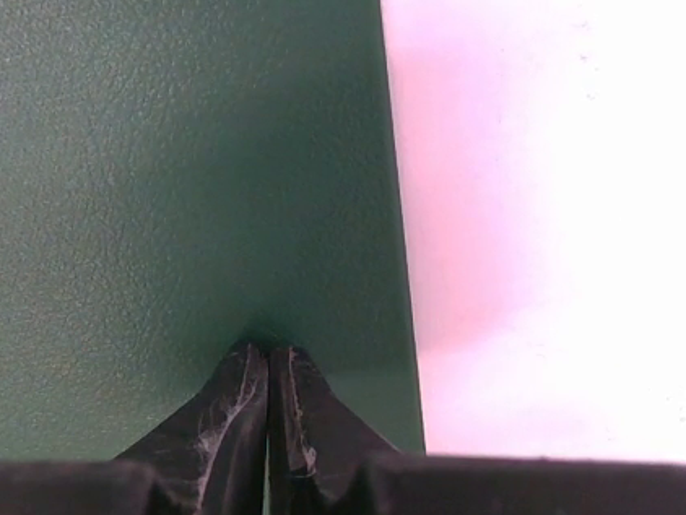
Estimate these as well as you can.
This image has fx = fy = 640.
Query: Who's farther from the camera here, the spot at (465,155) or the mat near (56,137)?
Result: The spot at (465,155).
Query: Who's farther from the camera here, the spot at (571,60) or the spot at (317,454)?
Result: The spot at (571,60).
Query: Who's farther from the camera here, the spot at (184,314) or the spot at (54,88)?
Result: The spot at (184,314).
